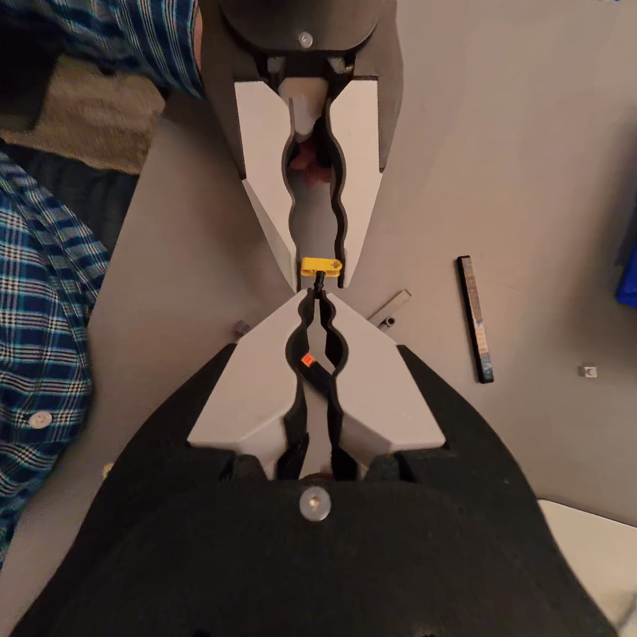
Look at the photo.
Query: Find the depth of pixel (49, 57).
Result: The camera is 105.9 centimeters from pixel (49, 57).
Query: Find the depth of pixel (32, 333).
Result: The camera is 16.2 centimeters from pixel (32, 333).
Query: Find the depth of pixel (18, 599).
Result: The camera is 20.0 centimeters from pixel (18, 599).
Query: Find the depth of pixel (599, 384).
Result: The camera is 20.9 centimeters from pixel (599, 384).
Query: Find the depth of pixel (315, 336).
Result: The camera is 21.9 centimeters from pixel (315, 336).
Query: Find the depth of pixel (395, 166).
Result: The camera is 23.6 centimeters from pixel (395, 166).
